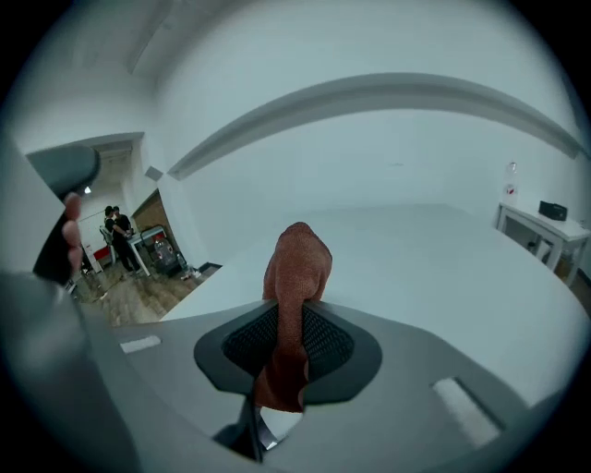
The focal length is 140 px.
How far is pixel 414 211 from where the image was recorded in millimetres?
558

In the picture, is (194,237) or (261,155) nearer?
(261,155)

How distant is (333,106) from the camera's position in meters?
0.632

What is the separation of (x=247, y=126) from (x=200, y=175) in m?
0.747

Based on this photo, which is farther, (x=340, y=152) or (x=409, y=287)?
(x=340, y=152)

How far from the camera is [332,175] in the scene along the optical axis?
809mm

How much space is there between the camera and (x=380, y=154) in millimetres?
655

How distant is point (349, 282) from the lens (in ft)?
0.863

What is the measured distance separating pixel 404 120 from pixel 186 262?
9.018ft

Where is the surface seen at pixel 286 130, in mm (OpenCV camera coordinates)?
(-56, -670, 792)

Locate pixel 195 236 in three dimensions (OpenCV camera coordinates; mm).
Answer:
(-1316, 54, 1604)

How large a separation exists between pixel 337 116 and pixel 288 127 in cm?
31.6

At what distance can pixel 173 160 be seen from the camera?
3.630 feet

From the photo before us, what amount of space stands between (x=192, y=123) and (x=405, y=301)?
5.420 feet

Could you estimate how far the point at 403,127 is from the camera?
0.540 metres

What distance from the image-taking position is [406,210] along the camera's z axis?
582 millimetres

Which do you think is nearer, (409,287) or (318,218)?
(409,287)
